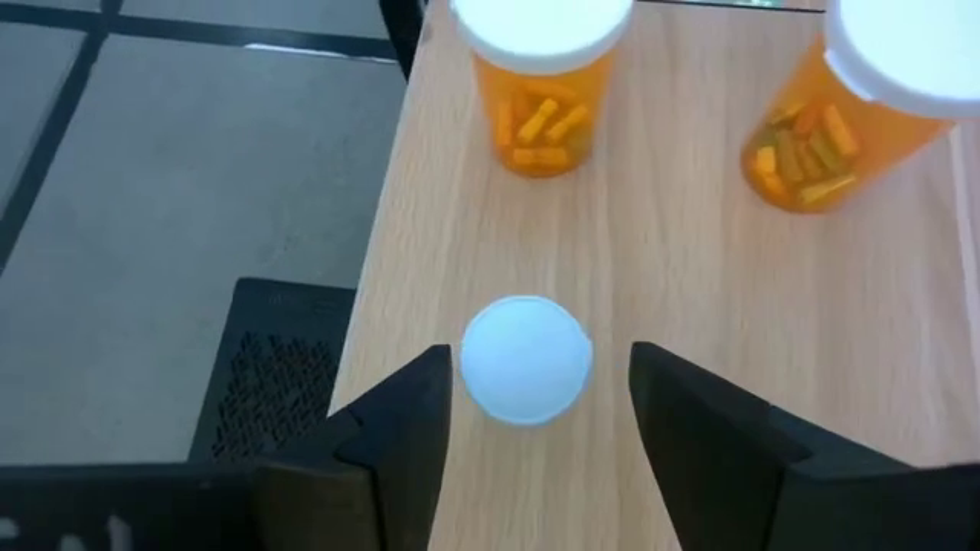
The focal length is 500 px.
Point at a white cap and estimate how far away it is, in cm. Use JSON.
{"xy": [539, 37], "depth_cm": 11.0}
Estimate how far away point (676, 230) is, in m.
0.163
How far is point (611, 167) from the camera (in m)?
0.171
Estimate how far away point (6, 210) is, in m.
1.245
